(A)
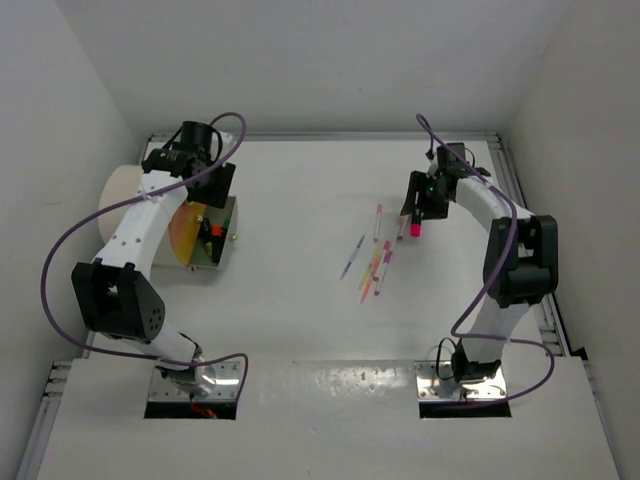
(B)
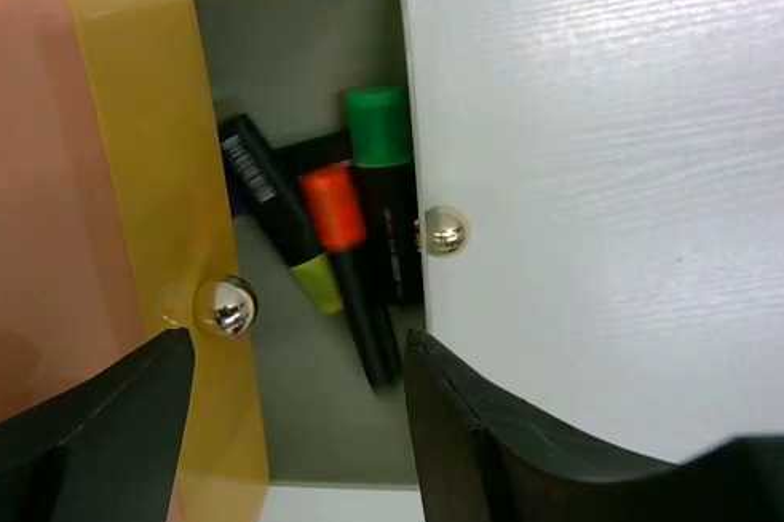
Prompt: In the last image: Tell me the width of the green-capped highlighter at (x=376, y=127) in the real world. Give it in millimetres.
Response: About 25 mm

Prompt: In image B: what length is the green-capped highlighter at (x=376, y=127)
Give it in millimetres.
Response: About 99 mm

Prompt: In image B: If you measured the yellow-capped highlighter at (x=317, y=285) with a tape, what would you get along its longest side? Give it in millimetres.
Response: About 99 mm

